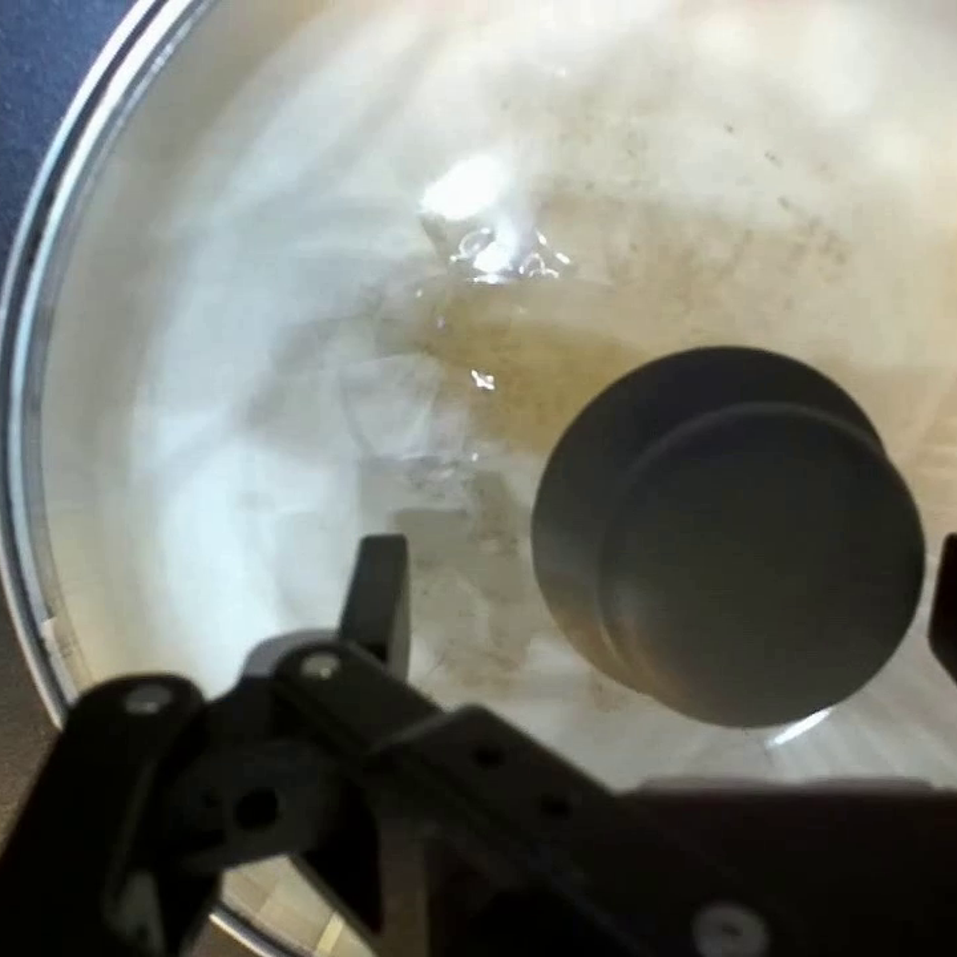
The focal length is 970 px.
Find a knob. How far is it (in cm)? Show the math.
Position in the image: (759, 564)
Endpoints: (627, 373), (822, 710)
Size in the image = √((822 - 627)² + (710 - 373)²) = 389 px
Actual size ≈ 6.2 cm
Depth = focal length · actual size / size in the image = 970 · 6.2 / 389 = 15.5 cm
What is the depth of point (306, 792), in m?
0.115
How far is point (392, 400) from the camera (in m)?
0.256
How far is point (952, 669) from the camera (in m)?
0.156
